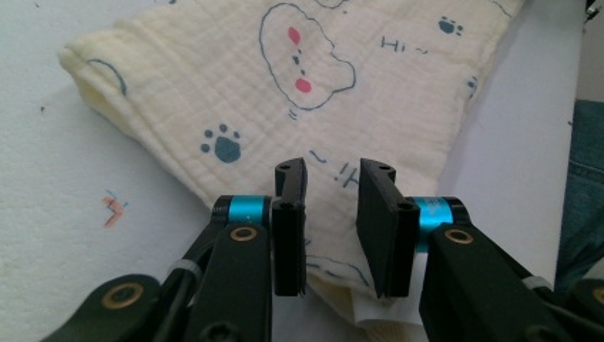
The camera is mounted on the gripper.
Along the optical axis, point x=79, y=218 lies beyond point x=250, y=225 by 26 mm.
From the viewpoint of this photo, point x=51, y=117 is 115 mm away.
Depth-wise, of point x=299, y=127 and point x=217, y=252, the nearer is point x=217, y=252.
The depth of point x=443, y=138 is 143 mm.
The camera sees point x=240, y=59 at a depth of 123 mm.
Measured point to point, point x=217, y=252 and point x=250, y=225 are 11 mm apart.
